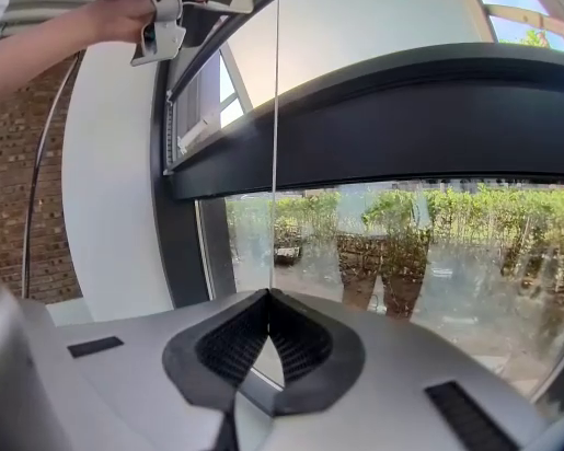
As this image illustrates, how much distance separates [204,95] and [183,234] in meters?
0.460

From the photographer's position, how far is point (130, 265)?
34.9 centimetres

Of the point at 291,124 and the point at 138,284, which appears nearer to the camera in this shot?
the point at 291,124

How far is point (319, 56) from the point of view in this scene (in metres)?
0.321

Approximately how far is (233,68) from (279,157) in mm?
593

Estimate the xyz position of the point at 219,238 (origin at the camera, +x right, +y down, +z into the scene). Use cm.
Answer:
(-18.6, 4.0, 47.4)

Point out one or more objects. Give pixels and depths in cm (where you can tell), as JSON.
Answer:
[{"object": "bar", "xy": [415, 134], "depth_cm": 8.9}, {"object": "thin taut cord", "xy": [275, 143]}]

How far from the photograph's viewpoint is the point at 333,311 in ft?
0.262

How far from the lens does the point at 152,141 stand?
345mm

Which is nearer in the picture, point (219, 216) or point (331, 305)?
point (331, 305)

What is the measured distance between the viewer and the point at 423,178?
0.346ft

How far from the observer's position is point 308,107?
0.421ft

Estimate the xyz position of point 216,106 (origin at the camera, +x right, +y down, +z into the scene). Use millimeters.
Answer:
(-223, -404, 454)

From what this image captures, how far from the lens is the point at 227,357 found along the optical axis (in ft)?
0.225

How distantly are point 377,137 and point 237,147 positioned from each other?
0.166 meters

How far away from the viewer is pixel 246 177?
0.202 meters

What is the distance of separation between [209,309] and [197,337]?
0.025m

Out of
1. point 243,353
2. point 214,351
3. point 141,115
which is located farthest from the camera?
point 141,115
